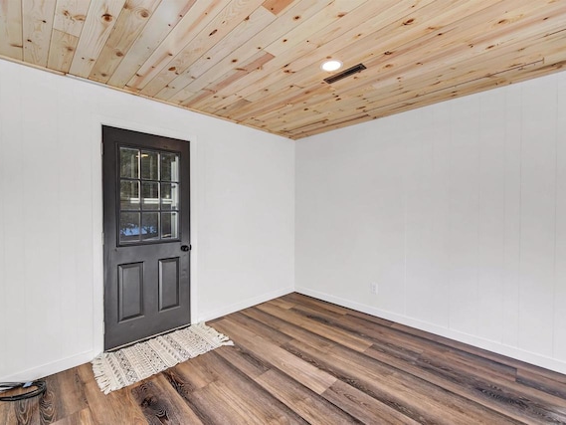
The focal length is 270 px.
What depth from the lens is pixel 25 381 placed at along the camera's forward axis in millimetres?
2023

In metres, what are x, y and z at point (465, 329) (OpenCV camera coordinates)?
(1.79, 1.16, 2.71)

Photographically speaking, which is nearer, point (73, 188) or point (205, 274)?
point (73, 188)

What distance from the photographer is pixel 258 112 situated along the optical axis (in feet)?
10.2

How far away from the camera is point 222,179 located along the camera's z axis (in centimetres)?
332

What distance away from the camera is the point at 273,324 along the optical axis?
3.09 m

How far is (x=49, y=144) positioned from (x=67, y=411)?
1.94 metres

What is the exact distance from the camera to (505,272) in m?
2.49

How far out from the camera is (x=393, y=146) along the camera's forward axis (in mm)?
3205

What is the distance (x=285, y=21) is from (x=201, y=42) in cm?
59

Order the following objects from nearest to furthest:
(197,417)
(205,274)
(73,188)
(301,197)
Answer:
(197,417) < (73,188) < (205,274) < (301,197)

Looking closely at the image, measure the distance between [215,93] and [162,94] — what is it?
0.51 m

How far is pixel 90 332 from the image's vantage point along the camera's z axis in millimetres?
2358

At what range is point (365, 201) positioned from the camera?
3.45 metres

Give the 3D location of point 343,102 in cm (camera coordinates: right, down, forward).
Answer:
(62, -113, 279)

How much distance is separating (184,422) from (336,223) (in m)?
2.73

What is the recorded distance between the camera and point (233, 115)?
10.6 ft

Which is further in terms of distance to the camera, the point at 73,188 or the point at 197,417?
the point at 73,188

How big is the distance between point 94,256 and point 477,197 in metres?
3.58

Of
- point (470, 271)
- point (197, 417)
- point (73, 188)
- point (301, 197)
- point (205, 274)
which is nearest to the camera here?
point (197, 417)

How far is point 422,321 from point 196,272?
8.36 feet

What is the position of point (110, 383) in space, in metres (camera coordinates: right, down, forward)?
(-1.30, 1.29, 2.04)

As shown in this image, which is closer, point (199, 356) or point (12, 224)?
point (12, 224)
